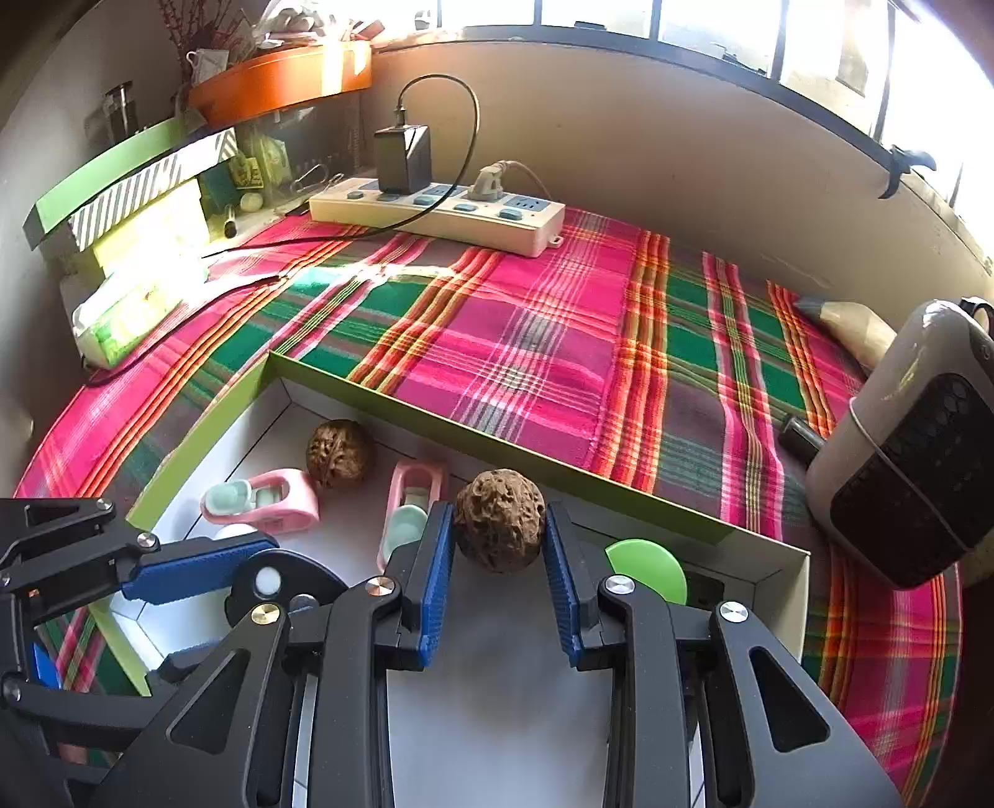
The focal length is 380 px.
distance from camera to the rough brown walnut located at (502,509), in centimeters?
10.2 centimeters.

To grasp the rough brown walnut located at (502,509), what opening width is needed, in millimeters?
26 millimeters.

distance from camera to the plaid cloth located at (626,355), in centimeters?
20.9 centimeters.

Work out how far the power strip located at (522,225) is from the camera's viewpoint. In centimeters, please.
26.3 centimeters.

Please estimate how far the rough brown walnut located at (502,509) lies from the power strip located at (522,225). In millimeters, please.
234 millimeters.

